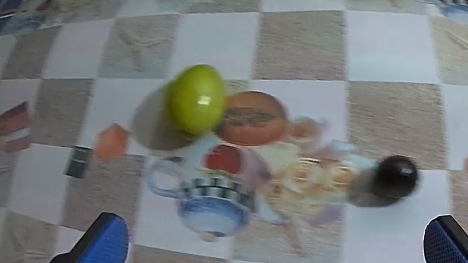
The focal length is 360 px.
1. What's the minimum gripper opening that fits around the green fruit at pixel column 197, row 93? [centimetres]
Close to 3.7 cm.
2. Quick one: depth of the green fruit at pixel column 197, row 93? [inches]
Somewhere near 8.5 in.
